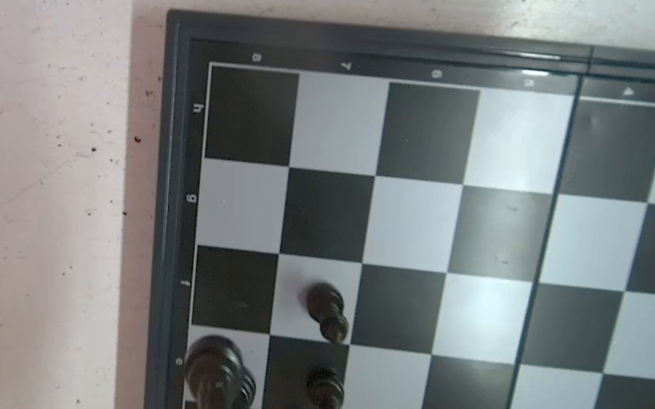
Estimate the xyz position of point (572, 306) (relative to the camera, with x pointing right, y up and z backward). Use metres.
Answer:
(0.076, -0.030, -0.186)

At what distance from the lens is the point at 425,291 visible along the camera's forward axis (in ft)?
0.576

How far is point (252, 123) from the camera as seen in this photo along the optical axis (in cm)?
15.2

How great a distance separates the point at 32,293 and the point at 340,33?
14.4cm

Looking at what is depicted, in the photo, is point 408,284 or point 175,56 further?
point 408,284

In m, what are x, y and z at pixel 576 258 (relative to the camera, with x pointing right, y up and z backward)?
(0.075, -0.016, -0.182)

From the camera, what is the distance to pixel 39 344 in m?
0.177

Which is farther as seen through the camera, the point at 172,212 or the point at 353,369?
the point at 353,369

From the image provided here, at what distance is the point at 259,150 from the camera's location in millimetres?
155

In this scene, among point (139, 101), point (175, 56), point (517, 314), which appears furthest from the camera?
point (517, 314)

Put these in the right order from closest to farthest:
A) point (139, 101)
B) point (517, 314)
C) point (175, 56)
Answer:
point (175, 56)
point (139, 101)
point (517, 314)

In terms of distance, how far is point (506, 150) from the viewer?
16.9cm

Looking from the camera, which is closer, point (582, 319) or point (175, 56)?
point (175, 56)

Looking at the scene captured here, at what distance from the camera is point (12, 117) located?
155 millimetres

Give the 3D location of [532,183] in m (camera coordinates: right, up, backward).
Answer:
(0.060, 0.007, -0.173)

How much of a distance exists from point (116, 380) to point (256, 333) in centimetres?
6.7

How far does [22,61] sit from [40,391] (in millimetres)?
123

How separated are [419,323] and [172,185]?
9.3 cm

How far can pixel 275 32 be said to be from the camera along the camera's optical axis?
0.146m

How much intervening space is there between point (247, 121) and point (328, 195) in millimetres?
34

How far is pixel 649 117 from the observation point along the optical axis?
0.174 metres

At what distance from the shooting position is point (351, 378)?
17.9cm

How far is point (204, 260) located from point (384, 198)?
0.061 metres
